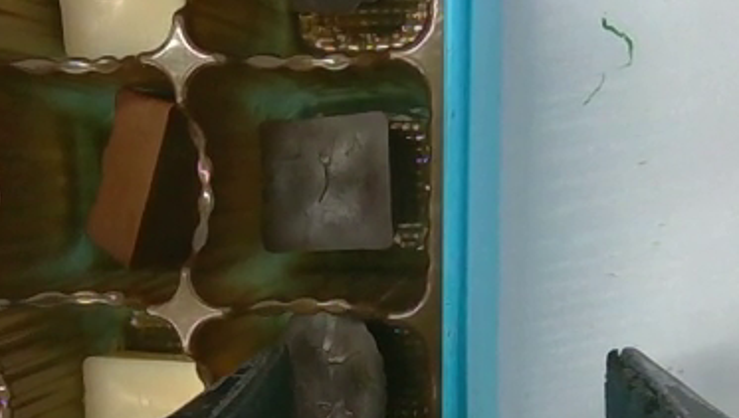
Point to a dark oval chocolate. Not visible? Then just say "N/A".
(335,391)
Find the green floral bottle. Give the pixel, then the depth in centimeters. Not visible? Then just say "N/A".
N/A
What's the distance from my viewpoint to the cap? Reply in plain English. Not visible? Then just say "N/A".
N/A
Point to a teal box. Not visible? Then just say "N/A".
(468,88)
